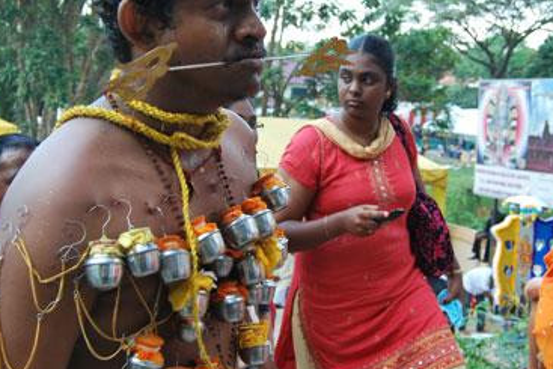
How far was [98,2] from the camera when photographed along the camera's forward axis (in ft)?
6.59

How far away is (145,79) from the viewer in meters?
1.70

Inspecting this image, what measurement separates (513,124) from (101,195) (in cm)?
1189

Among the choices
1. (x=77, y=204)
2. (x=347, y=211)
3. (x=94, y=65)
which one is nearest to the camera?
(x=77, y=204)

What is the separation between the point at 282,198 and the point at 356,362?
182 cm

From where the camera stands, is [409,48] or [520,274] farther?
[409,48]

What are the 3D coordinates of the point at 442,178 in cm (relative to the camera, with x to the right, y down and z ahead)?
(325, -12, 1793)

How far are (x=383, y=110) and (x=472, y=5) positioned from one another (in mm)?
34898

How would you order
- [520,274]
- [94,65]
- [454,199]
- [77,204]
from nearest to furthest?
[77,204]
[520,274]
[94,65]
[454,199]

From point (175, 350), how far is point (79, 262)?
1.22 feet

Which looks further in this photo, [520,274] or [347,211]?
[520,274]

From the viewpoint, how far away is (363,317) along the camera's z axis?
386 centimetres

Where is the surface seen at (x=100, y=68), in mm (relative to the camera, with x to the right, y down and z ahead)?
(-4337, -2853, 22660)

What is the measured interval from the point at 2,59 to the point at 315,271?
20580 mm

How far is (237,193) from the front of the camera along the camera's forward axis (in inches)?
85.2

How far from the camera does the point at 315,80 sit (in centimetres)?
1844

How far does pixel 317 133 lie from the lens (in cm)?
404

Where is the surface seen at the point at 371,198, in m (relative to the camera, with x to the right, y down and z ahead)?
(0.41, 0.06, 3.94)

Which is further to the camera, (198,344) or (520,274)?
(520,274)

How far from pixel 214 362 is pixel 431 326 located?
2.06 metres

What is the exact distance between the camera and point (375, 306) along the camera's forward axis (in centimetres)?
387

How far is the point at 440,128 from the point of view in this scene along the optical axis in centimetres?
2621

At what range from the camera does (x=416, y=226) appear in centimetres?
411
